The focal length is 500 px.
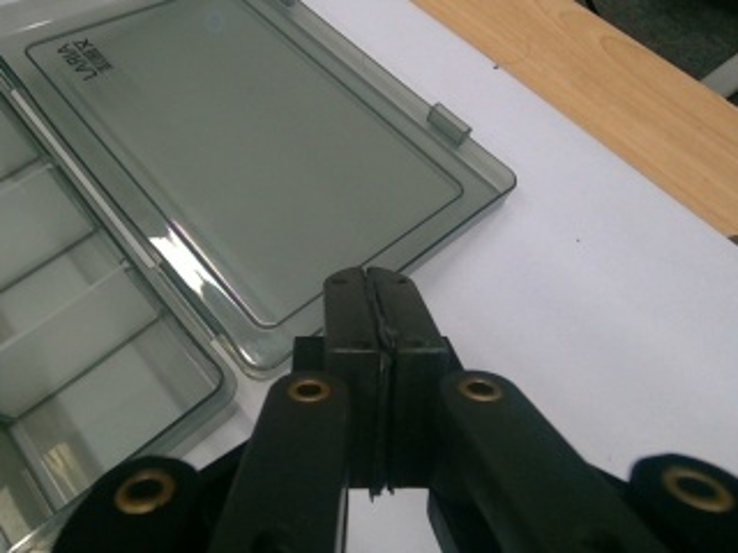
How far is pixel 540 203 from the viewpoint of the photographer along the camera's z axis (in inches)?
8.70

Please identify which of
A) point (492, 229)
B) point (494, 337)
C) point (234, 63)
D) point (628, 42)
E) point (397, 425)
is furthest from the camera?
point (628, 42)

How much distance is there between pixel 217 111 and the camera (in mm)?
224

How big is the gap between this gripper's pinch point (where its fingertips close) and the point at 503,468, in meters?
0.060

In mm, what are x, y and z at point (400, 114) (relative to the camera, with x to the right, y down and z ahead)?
(14, -75, 235)

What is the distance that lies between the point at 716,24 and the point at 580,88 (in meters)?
1.421

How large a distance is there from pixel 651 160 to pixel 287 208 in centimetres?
18.4

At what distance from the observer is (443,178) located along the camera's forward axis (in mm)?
221

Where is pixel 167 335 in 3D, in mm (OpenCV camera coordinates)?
(-74, 21, 177)

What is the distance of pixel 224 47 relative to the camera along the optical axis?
24.3cm

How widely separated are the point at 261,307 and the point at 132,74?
0.447 ft

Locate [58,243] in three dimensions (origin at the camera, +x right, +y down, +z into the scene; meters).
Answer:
(-0.119, -0.013, 0.181)

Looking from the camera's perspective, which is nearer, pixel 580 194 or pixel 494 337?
pixel 494 337

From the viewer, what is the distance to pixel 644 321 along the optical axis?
203 mm

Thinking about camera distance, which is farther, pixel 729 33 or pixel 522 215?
pixel 729 33

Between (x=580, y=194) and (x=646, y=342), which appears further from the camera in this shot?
(x=580, y=194)

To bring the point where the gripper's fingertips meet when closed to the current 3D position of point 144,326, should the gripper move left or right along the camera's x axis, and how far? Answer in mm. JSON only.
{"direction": "left", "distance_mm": 80}

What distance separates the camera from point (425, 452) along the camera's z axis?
7.9 cm

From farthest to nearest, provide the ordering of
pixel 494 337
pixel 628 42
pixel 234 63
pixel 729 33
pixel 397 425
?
1. pixel 729 33
2. pixel 628 42
3. pixel 234 63
4. pixel 494 337
5. pixel 397 425

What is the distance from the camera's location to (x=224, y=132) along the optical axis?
22.0 cm

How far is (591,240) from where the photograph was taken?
8.49 inches

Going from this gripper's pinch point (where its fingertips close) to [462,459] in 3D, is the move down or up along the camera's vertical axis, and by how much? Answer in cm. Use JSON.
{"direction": "down", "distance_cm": 1.7}

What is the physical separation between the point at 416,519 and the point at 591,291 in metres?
0.111

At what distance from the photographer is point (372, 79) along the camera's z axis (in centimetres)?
24.2

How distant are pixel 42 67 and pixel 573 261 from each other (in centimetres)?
24.2

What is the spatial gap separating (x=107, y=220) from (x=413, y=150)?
132 mm

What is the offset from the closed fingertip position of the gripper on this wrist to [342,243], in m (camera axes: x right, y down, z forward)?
(-0.009, -0.020, 0.090)
